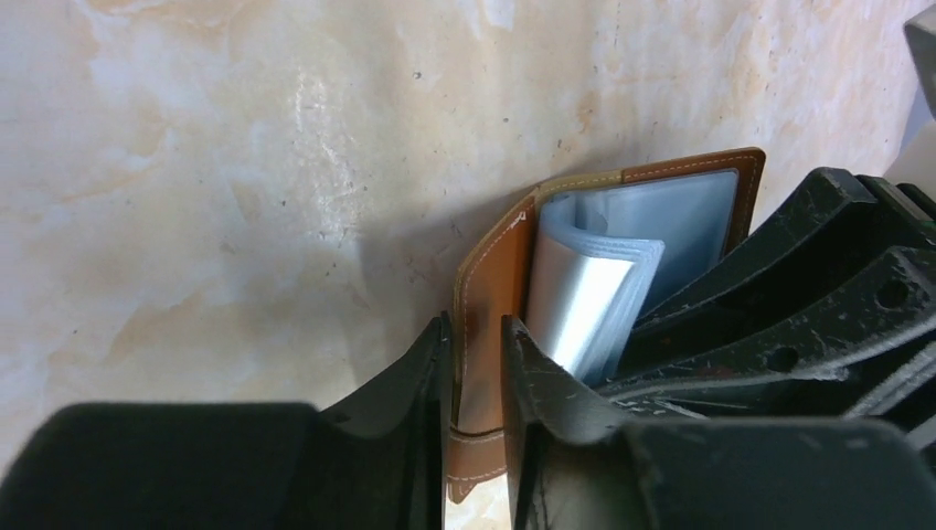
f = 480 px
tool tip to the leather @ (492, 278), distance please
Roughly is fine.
2 cm.
